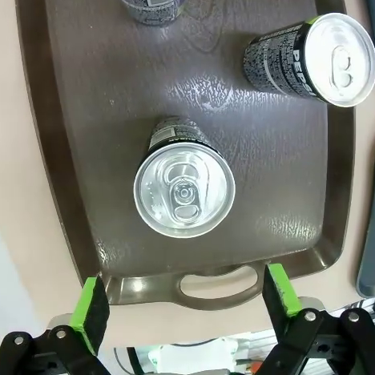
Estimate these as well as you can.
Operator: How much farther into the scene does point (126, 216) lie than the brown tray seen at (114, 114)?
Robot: 3.6 centimeters
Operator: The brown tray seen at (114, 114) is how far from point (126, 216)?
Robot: 10.0 centimeters
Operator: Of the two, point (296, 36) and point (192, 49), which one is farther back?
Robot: point (192, 49)
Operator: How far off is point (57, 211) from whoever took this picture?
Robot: 24.0 centimeters
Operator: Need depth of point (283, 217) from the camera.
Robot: 29.6 centimeters
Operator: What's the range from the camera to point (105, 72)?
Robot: 22.8 centimeters
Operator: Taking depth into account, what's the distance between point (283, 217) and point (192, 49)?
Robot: 19.1 centimeters
